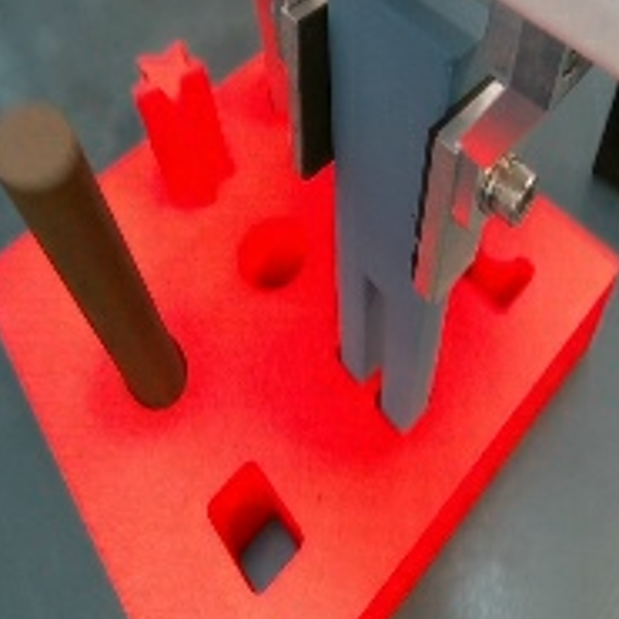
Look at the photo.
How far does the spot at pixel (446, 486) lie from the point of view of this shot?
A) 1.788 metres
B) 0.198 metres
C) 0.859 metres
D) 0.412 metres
B)

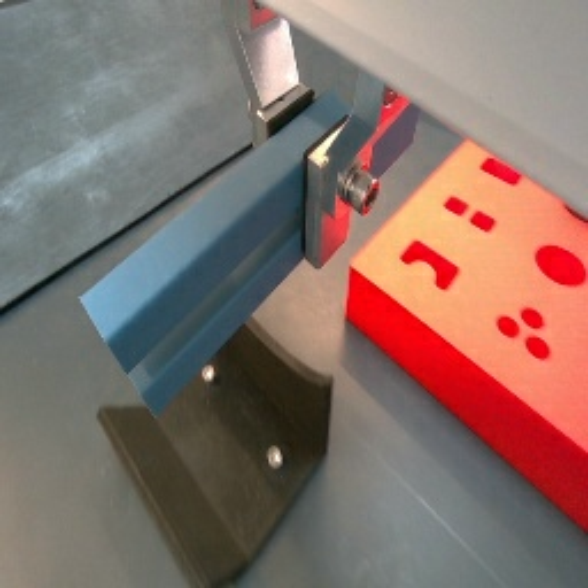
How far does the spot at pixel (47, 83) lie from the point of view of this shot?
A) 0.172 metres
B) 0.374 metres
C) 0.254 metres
B)

